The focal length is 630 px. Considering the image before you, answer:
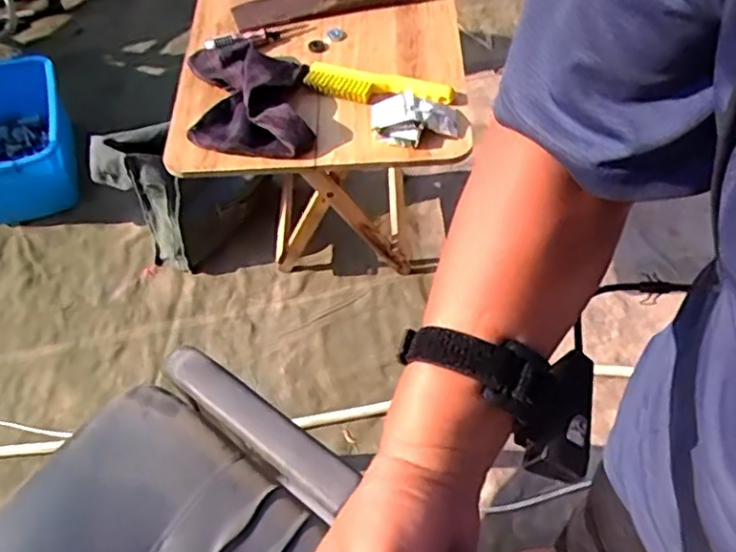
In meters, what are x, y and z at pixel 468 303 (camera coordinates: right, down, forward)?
(0.054, 0.015, 0.336)

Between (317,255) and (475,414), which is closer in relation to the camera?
(475,414)

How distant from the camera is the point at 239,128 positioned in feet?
3.21

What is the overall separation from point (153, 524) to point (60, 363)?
2.255 feet

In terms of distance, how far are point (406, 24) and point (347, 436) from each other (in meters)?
0.77

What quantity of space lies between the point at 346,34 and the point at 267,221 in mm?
516

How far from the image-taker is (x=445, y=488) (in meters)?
0.31

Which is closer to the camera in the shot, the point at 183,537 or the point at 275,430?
the point at 275,430

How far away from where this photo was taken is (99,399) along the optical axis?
1.26m

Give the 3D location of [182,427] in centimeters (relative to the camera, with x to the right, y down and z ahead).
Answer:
(-24.2, 19.7, 81.9)

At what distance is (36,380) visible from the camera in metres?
1.31

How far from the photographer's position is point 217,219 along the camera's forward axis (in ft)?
4.51

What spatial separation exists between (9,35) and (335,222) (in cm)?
124.3

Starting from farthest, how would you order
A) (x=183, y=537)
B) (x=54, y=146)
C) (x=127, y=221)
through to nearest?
(x=127, y=221) > (x=54, y=146) > (x=183, y=537)

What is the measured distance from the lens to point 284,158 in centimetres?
97.3

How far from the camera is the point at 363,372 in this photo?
128.2 cm

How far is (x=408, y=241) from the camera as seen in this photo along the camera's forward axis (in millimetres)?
1410

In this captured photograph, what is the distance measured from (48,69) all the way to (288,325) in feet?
3.19

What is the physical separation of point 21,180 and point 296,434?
112.3 centimetres

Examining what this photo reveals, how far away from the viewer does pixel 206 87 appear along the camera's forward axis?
3.392 ft

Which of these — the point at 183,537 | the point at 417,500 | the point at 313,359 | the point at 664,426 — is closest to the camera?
the point at 417,500

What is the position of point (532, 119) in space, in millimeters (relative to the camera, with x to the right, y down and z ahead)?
(83, -78, 316)

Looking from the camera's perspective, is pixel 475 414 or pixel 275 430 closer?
pixel 475 414
